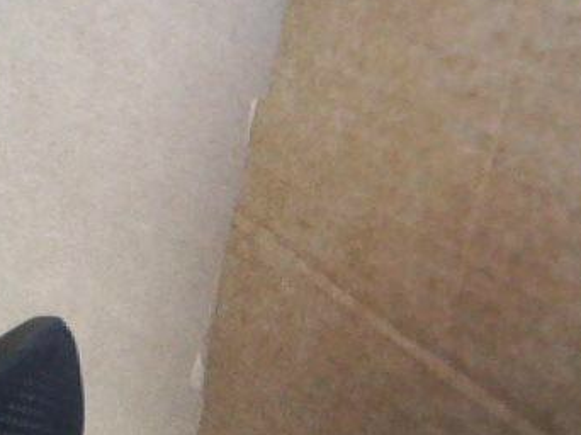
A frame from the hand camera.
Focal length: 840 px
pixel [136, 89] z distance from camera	209 millimeters.
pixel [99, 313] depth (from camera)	218 millimeters.
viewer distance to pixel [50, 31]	212 millimeters.
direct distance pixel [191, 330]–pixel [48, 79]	71 millimeters.
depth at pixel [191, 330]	213 millimeters.
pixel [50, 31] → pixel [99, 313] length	71 millimeters.
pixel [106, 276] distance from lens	217 millimeters.
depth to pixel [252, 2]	201 millimeters.
